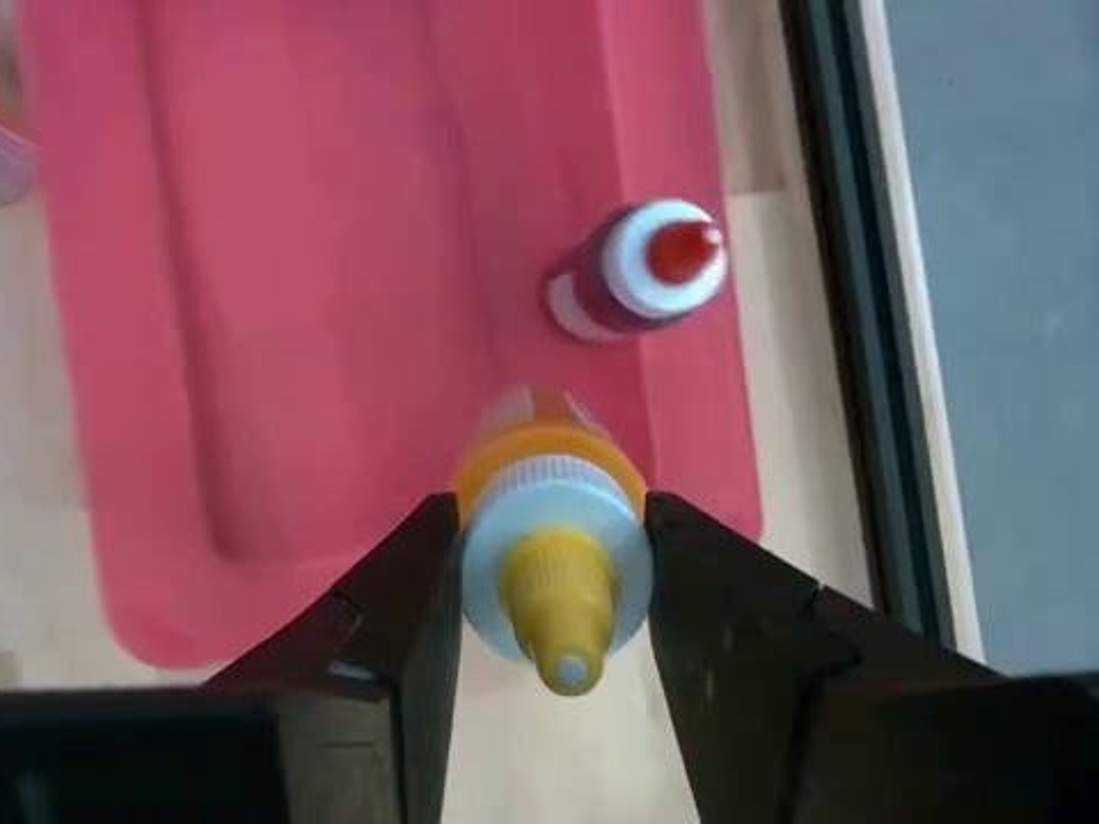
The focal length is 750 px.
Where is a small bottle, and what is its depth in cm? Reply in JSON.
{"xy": [644, 271], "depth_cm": 17.9}
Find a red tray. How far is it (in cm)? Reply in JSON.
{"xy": [333, 163], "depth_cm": 26.6}
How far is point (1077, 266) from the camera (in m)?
1.175
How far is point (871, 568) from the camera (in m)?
0.290
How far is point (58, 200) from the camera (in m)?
0.257
